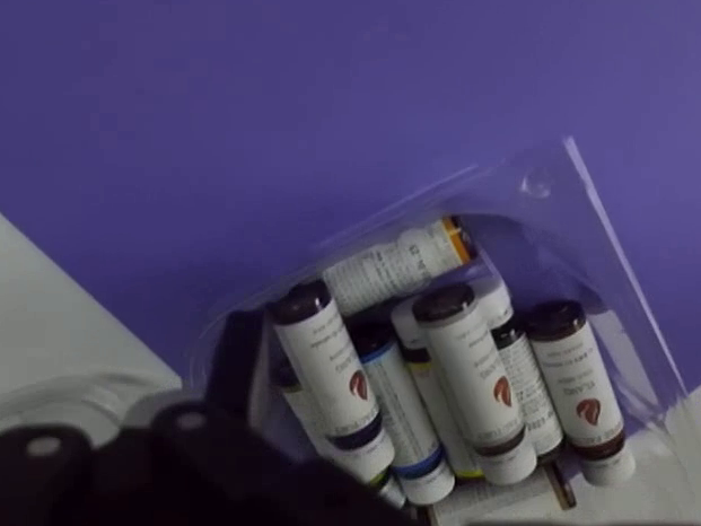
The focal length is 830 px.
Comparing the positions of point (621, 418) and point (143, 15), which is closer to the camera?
point (143, 15)

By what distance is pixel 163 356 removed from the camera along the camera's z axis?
1.137 ft

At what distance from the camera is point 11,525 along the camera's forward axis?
0.092 metres

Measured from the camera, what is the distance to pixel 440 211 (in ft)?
1.019

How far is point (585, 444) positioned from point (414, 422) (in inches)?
2.73

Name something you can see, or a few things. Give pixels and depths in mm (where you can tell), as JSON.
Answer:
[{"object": "purple placemat", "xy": [288, 67], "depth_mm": 305}, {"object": "clear container", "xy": [629, 277]}]

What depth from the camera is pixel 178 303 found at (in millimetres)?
338

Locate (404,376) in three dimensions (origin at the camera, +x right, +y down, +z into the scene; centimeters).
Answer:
(2.1, 4.4, 32.1)

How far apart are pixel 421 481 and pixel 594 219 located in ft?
0.408

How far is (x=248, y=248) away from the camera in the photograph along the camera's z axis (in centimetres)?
32.9

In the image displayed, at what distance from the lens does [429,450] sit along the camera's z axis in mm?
330

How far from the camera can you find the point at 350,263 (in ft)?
0.993

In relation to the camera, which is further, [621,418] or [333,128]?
[621,418]

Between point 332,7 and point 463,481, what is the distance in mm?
196

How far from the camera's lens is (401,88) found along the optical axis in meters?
0.307

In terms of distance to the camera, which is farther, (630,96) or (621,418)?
(621,418)

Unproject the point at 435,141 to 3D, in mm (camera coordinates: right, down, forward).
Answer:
(32, -46, 314)
